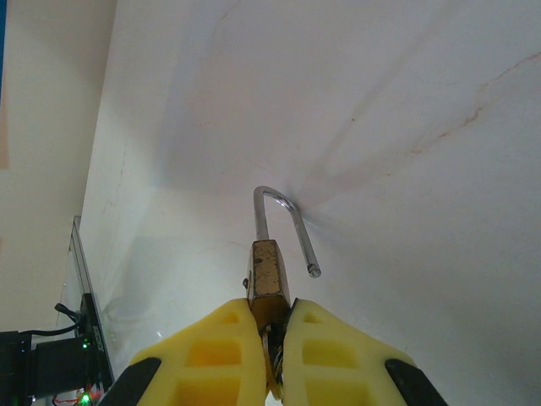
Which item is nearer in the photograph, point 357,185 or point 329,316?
point 329,316

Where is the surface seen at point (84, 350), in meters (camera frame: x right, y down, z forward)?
(-0.226, 0.182, 0.405)

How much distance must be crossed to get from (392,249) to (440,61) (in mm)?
64

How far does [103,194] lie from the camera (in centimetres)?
46.6

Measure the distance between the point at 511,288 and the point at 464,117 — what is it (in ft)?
0.165

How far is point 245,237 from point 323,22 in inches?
4.48

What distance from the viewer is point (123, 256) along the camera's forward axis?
36.7 cm

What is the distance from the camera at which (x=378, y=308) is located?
4.64 inches

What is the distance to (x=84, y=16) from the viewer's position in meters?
0.507

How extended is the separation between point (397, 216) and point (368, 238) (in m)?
0.014

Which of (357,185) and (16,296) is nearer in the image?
(357,185)

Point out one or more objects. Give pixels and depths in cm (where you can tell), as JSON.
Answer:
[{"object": "small brass-bodied padlock", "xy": [266, 272], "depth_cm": 9.2}, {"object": "silver hoop", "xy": [283, 220]}]

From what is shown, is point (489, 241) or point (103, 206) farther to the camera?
point (103, 206)

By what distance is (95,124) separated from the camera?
1.904 feet

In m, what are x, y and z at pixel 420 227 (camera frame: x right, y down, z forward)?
(0.050, 0.008, 0.108)

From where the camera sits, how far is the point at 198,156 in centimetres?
23.9

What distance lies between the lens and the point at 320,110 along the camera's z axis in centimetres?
14.7

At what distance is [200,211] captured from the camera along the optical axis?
0.231 metres
